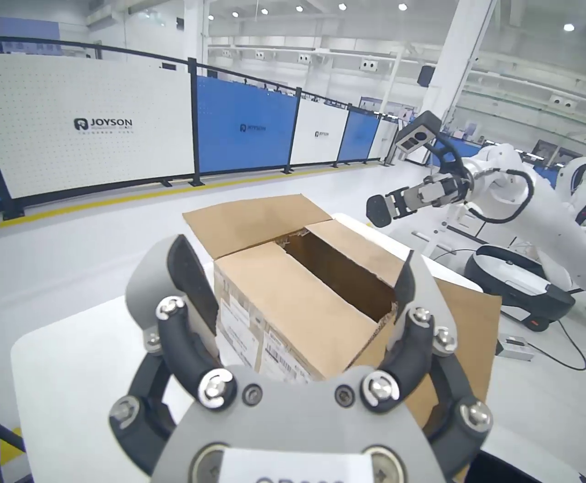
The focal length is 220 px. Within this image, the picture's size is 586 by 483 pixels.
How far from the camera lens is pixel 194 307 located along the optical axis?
0.087 m

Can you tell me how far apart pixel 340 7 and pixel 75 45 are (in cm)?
569.5

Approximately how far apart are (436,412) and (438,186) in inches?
14.06

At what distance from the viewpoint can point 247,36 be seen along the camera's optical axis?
18.048 feet

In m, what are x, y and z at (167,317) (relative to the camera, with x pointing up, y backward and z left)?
(-0.026, -0.073, 0.045)

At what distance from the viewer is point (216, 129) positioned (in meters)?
2.290

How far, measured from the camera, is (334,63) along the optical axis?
5.337m

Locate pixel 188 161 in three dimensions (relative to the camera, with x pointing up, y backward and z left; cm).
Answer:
(83.1, -223.7, 114.4)

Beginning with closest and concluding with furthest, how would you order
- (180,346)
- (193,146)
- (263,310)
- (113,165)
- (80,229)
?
(180,346), (263,310), (80,229), (113,165), (193,146)

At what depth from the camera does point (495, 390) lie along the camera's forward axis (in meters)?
1.061

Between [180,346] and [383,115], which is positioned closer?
[180,346]

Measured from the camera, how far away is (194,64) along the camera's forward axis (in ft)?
6.076

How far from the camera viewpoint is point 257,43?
215.34 inches

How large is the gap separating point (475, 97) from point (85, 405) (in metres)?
6.954

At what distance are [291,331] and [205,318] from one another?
182mm

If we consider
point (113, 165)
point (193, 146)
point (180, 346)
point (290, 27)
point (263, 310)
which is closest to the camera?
point (180, 346)

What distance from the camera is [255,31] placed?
546.2cm

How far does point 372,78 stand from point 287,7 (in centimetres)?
263.3

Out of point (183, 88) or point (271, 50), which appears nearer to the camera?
point (183, 88)

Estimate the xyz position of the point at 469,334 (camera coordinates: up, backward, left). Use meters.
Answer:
(-0.121, -0.273, -0.222)

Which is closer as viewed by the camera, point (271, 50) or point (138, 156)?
point (138, 156)

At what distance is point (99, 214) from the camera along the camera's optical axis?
163.7 cm

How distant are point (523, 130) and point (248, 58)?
686.3cm
